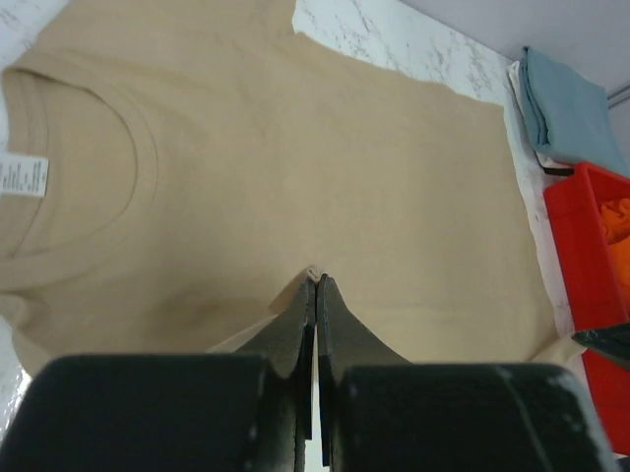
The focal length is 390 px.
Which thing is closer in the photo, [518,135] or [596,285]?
[596,285]

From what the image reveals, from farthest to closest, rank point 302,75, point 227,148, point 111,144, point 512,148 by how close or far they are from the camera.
point 512,148
point 302,75
point 227,148
point 111,144

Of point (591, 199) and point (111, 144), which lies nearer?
point (111, 144)

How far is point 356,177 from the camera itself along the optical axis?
46.3cm

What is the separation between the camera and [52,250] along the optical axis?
290mm

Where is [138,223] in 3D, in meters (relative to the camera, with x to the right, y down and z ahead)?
(-0.154, -0.012, 0.325)

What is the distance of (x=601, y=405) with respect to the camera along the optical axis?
1.833ft

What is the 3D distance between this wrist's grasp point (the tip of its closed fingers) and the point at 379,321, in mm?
283

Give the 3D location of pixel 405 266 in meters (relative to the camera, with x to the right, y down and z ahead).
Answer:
(0.100, 0.035, 0.456)

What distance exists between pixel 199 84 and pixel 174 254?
0.604ft

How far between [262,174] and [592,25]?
698 millimetres

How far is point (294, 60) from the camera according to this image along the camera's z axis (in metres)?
0.471

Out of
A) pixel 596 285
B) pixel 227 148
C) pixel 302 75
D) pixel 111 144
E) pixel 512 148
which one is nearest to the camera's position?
pixel 111 144

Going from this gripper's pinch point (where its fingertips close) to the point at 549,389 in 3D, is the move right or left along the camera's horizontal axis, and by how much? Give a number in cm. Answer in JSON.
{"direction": "right", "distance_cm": 2.1}

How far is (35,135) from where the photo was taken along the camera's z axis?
308 mm

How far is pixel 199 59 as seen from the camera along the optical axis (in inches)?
15.95

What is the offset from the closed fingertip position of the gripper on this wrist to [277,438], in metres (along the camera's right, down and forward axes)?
(-0.004, 0.008, -0.098)

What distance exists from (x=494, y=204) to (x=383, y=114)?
221 millimetres

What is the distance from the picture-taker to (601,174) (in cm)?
62.4

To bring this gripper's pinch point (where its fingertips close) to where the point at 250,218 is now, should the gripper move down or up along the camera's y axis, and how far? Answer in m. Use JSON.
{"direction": "up", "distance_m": 0.037}

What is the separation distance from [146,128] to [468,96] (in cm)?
51.4

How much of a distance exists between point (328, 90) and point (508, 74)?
44.7cm

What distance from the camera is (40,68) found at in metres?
0.325

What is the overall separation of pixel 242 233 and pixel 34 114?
0.639 feet

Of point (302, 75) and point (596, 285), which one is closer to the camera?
point (302, 75)

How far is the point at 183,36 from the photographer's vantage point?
40.4 cm

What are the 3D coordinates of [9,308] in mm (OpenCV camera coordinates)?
(-218, 50, 267)
